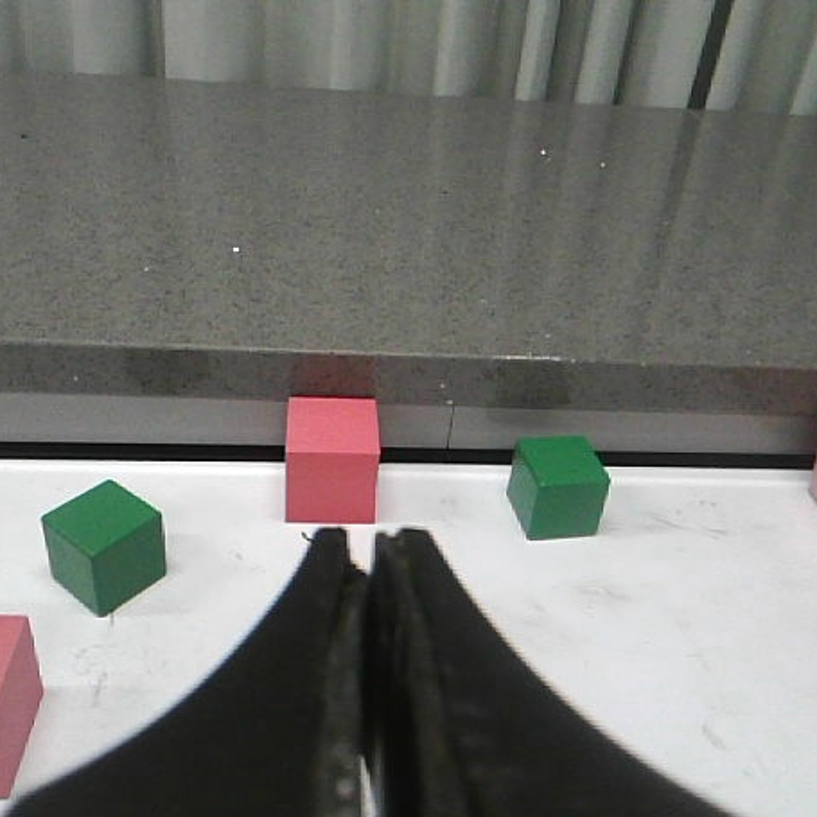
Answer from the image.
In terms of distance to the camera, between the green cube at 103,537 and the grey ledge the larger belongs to the grey ledge.
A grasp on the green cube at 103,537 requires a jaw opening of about 2.8 in.
